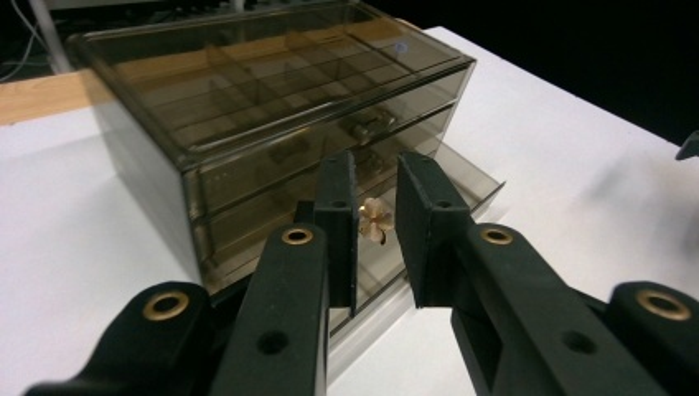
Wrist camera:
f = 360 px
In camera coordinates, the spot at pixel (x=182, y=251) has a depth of 20.2 centimetres.
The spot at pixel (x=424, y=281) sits 8.8 centimetres from the camera.
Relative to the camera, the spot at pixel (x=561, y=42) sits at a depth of 70.9 centimetres.
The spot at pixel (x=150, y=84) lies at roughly 23.1 centimetres from the camera.
